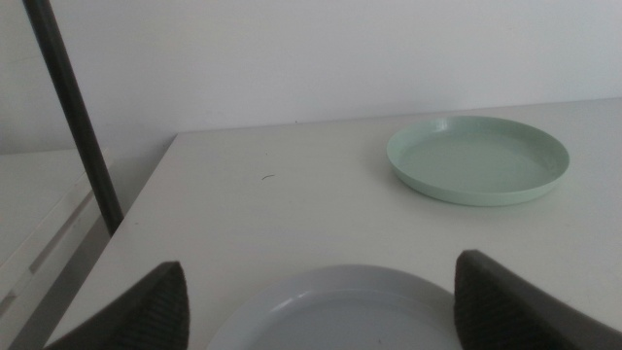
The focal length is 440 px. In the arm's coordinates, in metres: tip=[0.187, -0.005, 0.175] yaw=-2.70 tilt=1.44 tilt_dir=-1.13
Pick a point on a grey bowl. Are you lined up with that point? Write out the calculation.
Grey bowl: pixel (341, 309)
Going straight down, the gripper lands: below the picture
Gap right in the picture ~ 0.013 m
Gap up in the picture ~ 0.153 m
Picture right, in the arm's axes = (cos(yaw), sin(yaw)) = (cos(-2.70), sin(-2.70)) = (-0.904, -0.427)
Picture up, in the arm's axes = (-sin(yaw), cos(yaw)) = (0.427, -0.904)
Move = gap right * picture right + gap up * picture up = 0.013 * (-0.904, -0.427) + 0.153 * (0.427, -0.904) = (0.054, -0.144) m
Goal = tip + move = (0.187, -0.005) + (0.054, -0.144) = (0.241, -0.149) m
Length of the move = sqrt(0.054**2 + (-0.144)**2) = 0.154 m
Lined up (within 0.02 m)? 0.154 >= 0.02, so no
